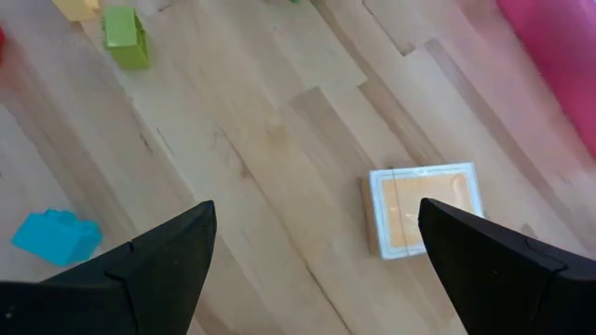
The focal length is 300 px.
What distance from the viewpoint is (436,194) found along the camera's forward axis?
0.24 m

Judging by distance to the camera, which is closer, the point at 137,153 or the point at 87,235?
the point at 87,235

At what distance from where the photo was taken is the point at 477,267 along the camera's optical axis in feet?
0.26

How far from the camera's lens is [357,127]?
0.26 m

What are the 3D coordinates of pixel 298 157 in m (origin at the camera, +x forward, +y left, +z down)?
(0.245, -0.001, -0.006)

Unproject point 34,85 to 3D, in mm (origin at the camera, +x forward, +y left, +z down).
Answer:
(224, 195, -60)

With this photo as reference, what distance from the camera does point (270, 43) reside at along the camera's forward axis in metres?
0.26

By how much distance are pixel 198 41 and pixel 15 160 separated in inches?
6.24

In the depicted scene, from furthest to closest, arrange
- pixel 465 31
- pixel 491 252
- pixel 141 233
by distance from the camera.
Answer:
pixel 465 31
pixel 141 233
pixel 491 252

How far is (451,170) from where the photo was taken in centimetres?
24.4

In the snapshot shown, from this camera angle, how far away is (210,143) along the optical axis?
0.24 meters

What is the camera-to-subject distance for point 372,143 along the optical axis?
0.26 meters

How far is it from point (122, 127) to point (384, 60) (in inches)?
8.92

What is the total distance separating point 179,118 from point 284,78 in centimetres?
9.1

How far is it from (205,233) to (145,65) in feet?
0.64

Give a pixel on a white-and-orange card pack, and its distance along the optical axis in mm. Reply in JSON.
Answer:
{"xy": [402, 210], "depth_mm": 231}

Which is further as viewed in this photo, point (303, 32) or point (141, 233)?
point (303, 32)

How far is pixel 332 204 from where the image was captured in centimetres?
24.2
